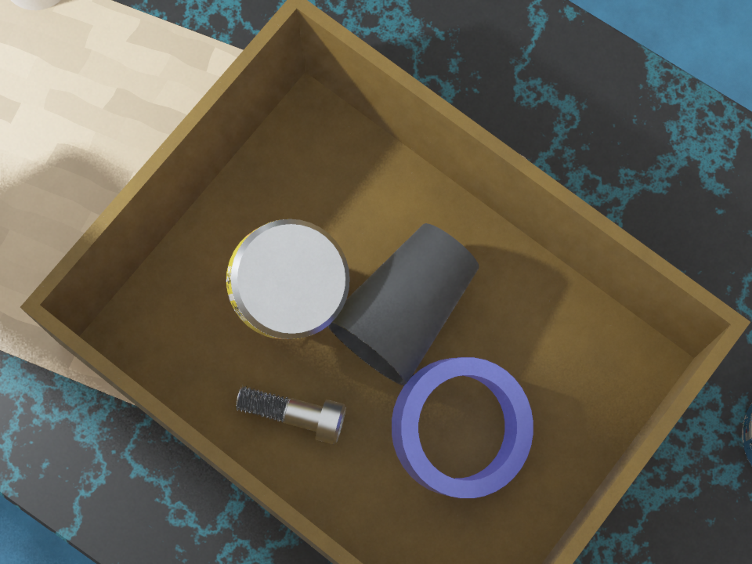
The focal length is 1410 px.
Input: distance camera the bolt near x=294, y=412
A rough figure will do.
Output: 1037 mm.
Input: Along the viewing direction, how far away is the can near x=287, y=280? A rough figure will do.
Output: 988 mm.
Input: What's the distance between the cup near x=406, y=303 and the surface at x=337, y=506? A rough figure will do.
Output: 163 mm.
Input: I want to know how far the surface at x=437, y=352 is from the surface at x=222, y=204. A rough figure will do.
Output: 206 mm.
